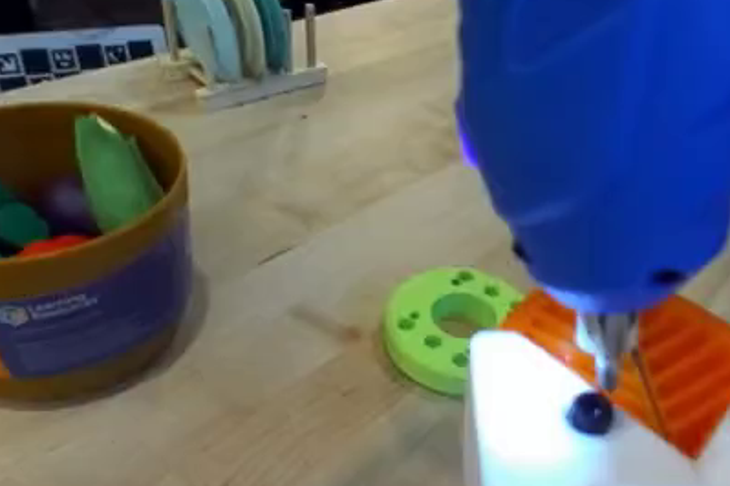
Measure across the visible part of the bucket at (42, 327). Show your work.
Real span ≈ 15.5 cm
Edges: (20, 105), (32, 399)
Span in pixels = √((32 − 20)² + (399 − 105)²) = 294 px
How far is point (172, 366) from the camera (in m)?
0.353
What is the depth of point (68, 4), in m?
1.397
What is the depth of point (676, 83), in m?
0.086
